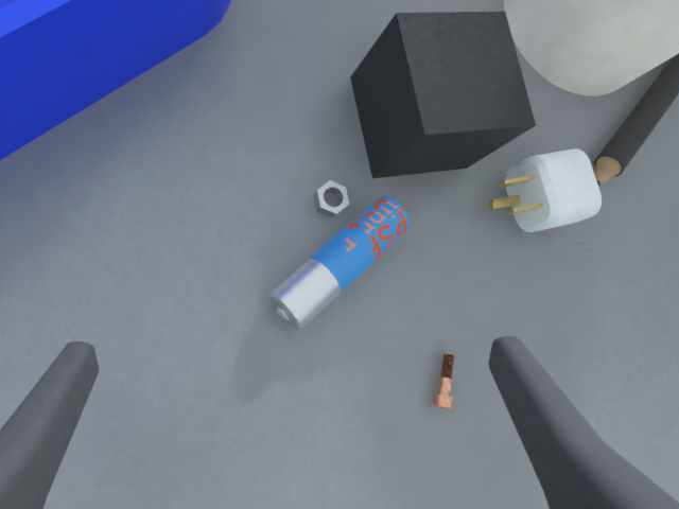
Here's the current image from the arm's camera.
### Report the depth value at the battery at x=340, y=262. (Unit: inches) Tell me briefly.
Close to 8.6 inches.

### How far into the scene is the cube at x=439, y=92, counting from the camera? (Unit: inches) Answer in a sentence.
Its depth is about 8.3 inches.

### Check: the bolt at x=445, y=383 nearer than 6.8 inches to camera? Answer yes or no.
no

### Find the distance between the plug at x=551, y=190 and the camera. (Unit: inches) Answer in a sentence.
It's roughly 9.7 inches from the lens.

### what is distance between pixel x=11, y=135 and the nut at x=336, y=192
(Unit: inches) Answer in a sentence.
It comes to 5.0 inches.

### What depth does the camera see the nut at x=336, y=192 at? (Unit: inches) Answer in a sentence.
It's 9.4 inches away.

